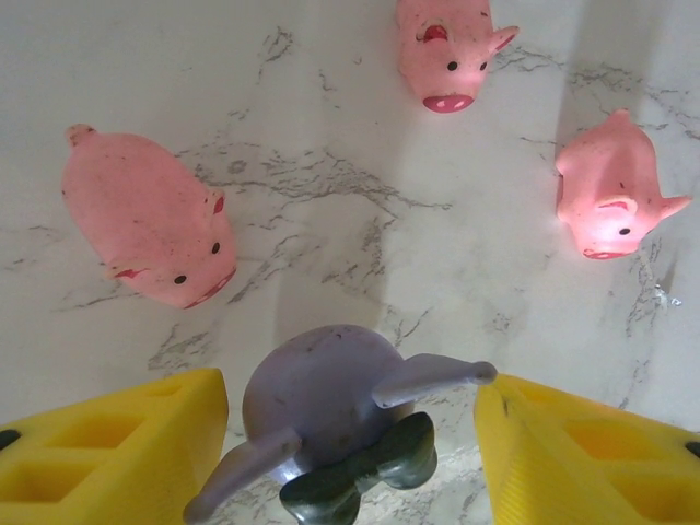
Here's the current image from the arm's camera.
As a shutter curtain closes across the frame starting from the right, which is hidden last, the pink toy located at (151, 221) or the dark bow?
the pink toy

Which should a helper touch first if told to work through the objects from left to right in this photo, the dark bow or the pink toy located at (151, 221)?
the pink toy

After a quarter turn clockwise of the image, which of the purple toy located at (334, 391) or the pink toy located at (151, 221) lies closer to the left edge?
the purple toy

